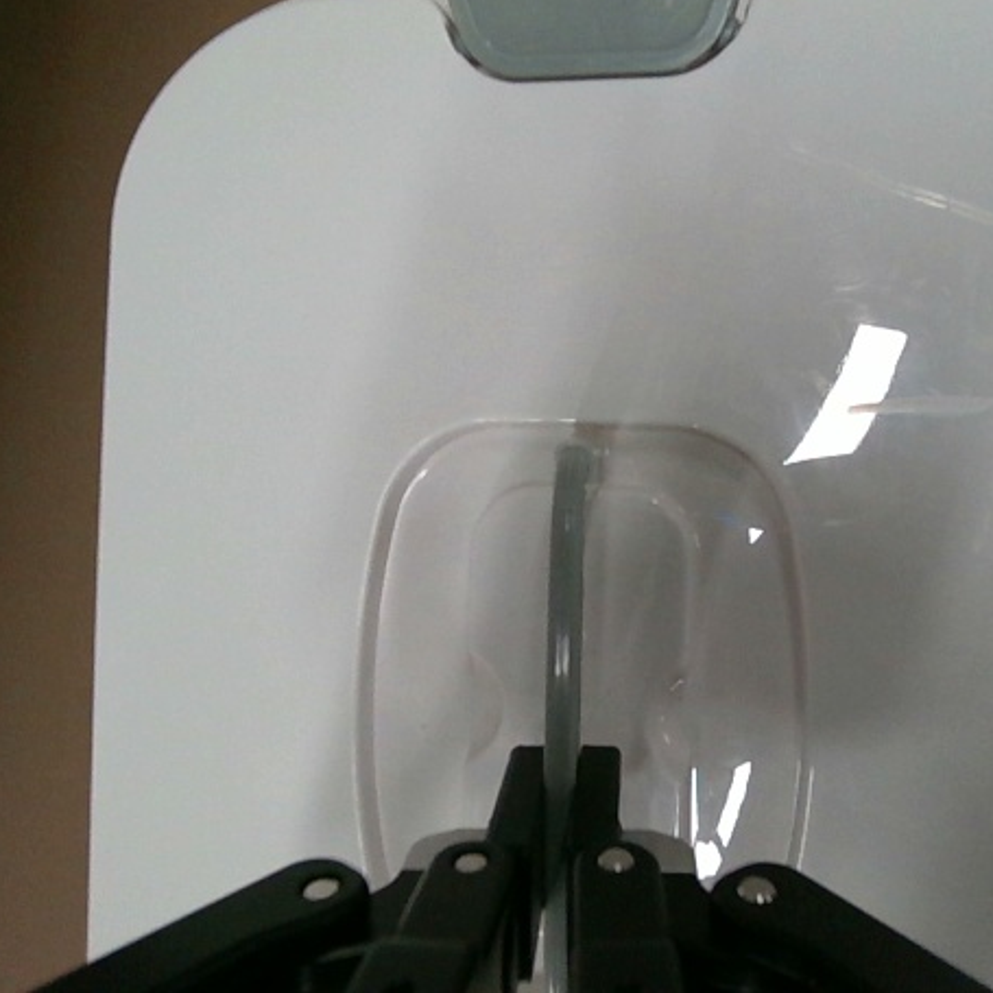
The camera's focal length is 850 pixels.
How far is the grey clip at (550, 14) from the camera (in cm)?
17.9
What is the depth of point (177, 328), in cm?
18.9
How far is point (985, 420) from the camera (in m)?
0.173
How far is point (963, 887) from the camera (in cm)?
16.9
